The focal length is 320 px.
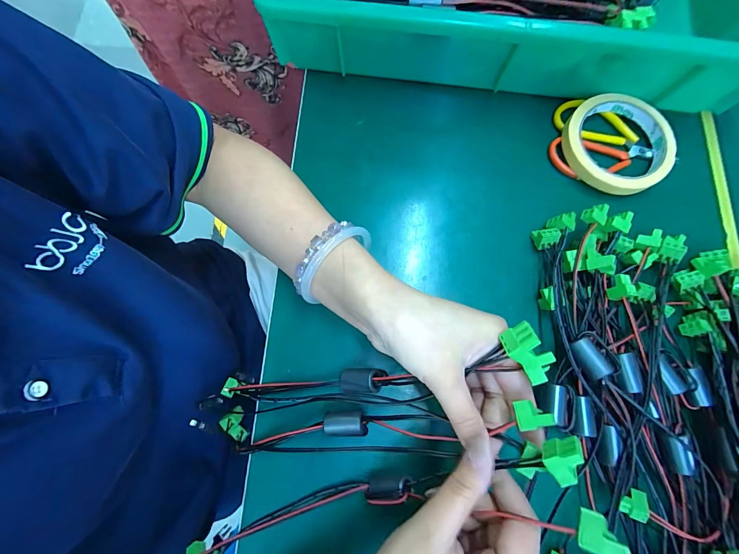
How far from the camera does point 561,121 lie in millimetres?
312

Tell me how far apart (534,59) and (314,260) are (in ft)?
0.839

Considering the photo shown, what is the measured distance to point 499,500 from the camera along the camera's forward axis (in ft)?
0.578

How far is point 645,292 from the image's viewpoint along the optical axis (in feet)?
0.850

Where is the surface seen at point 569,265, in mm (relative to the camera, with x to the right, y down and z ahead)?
(163, -9, 265)

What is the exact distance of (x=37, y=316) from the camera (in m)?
0.172

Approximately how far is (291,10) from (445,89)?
0.505ft

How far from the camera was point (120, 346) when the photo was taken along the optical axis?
0.707 feet

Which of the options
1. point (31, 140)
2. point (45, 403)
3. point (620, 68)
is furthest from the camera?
point (620, 68)

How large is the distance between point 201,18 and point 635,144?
511 mm

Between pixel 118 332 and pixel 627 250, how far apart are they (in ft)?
1.279

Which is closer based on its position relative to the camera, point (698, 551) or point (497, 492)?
point (497, 492)

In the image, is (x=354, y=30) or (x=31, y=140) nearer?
(x=31, y=140)

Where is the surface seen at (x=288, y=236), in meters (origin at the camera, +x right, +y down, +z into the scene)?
(-0.056, -0.028, 0.224)

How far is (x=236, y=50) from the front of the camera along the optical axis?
45.6cm

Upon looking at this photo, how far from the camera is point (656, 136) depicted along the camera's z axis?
0.301 meters

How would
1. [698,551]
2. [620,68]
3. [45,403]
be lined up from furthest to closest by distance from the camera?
[620,68] → [698,551] → [45,403]

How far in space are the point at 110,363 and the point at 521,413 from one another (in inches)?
9.94

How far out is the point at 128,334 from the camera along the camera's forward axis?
220 mm

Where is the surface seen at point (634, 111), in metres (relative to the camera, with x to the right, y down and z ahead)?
(0.248, -0.155, 0.304)

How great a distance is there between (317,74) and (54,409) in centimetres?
34.0

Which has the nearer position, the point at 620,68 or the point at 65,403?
the point at 65,403

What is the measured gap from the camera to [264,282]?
1.422ft
